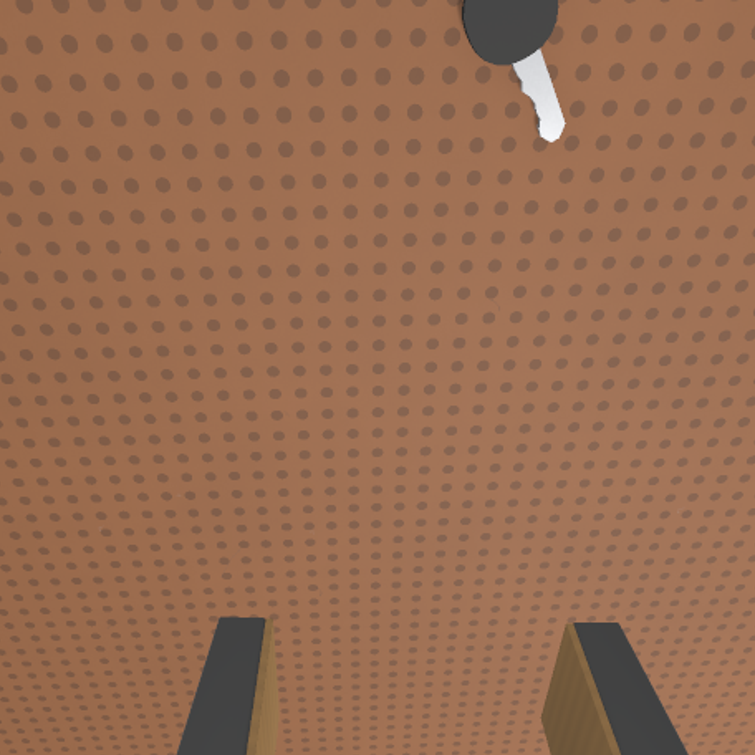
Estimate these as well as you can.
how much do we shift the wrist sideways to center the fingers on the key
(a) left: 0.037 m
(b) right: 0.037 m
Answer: (b) right: 0.037 m
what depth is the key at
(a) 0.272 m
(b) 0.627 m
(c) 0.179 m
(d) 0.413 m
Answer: (c) 0.179 m
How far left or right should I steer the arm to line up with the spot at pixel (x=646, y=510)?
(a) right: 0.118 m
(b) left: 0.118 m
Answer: (a) right: 0.118 m
